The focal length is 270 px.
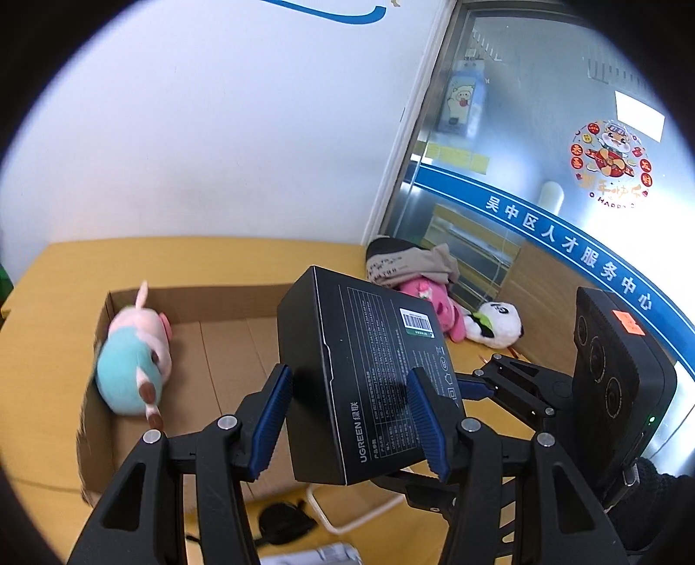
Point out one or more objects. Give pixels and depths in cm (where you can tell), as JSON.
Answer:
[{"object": "folded cloth", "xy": [408, 265], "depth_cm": 74.3}, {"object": "pink plush", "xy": [430, 304]}, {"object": "panda plush", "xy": [495, 326], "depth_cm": 66.1}, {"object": "black UGREEN box", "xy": [360, 382], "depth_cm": 10.9}, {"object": "open cardboard box", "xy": [226, 347], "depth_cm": 41.7}]

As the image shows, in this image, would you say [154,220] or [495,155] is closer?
[154,220]

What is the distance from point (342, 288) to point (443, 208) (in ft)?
3.271

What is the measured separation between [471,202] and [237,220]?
0.838 m

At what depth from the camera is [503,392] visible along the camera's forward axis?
0.156 m

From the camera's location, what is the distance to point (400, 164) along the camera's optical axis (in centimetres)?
101.7

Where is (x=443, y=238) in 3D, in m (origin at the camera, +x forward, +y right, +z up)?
(0.999, 0.377, 0.247)

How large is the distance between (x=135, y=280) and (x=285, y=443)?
1.692ft

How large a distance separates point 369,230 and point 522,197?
66.6 centimetres

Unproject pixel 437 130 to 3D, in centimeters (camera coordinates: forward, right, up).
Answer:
(92.5, 37.9, 72.7)

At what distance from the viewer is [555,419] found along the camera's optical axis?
12.2cm

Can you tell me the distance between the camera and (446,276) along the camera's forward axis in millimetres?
722

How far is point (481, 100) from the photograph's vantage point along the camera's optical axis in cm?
72.8

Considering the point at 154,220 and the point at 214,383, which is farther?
the point at 154,220

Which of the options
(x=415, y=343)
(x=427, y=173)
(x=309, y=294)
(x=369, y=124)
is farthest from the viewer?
(x=427, y=173)

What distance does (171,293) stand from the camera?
379 mm

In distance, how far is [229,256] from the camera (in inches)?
28.61

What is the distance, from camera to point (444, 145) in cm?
91.6
